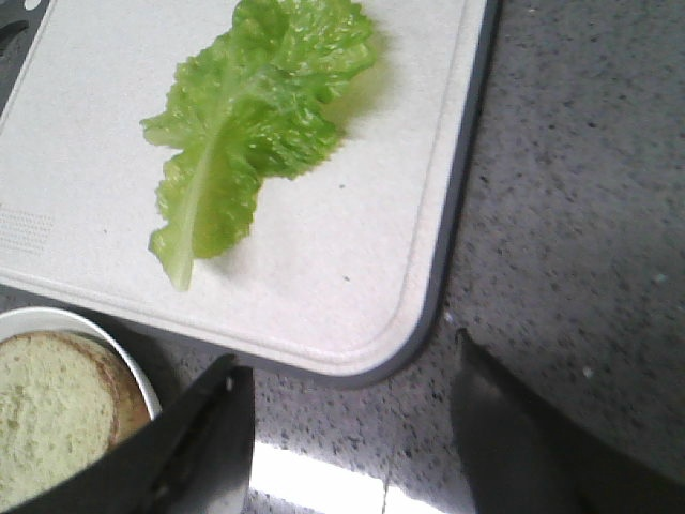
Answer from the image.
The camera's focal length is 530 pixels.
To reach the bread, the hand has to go left.
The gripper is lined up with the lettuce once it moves 5.2 cm to the left and 3.6 cm up.
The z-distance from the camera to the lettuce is 26.3 cm.
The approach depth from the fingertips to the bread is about 10.2 cm.
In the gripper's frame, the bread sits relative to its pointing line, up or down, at 8.0 cm down.
